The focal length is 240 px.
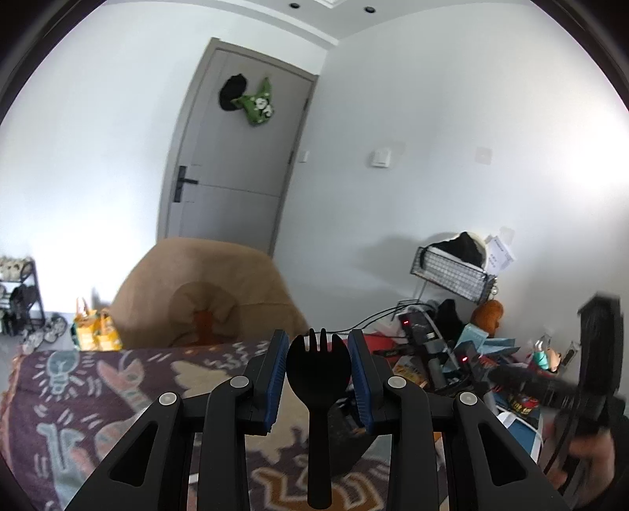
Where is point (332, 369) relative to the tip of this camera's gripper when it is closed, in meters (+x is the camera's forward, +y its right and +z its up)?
(-0.025, 0.008, -0.010)

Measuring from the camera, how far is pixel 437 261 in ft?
2.199

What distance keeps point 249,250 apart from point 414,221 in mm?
642

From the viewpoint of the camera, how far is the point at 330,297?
1310 mm

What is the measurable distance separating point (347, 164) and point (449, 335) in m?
1.004

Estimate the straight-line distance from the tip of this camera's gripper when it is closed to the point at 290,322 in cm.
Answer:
53.3

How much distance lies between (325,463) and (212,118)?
66.55 inches

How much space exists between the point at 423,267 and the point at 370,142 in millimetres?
743

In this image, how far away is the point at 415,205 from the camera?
35.14 inches

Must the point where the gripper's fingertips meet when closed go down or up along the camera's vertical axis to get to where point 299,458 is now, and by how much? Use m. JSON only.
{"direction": "down", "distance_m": 0.236}

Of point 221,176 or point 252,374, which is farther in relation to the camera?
point 221,176

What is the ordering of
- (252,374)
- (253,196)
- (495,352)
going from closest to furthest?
1. (252,374)
2. (495,352)
3. (253,196)

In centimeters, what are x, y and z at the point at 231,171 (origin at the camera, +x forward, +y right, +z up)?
(144.0, -56.6, 68.0)

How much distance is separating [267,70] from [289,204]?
104.9 centimetres

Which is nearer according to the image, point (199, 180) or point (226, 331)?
point (226, 331)

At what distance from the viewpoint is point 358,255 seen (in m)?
1.149

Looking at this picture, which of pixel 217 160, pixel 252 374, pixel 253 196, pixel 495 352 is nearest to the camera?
pixel 252 374

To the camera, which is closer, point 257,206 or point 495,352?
point 495,352

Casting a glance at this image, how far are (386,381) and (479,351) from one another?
0.634 metres

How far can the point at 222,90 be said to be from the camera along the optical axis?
1.130 m

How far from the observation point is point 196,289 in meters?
0.613

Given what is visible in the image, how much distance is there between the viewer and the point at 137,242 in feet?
4.068

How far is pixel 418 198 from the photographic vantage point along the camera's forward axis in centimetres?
88.4

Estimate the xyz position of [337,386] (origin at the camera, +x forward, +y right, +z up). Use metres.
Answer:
(0.101, 0.010, -0.051)

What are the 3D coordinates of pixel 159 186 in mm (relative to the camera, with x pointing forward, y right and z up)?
(1203, -972, 542)

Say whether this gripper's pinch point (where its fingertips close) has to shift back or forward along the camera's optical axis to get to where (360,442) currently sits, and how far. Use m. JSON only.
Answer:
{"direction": "forward", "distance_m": 0.096}

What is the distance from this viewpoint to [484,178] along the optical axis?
0.649 meters
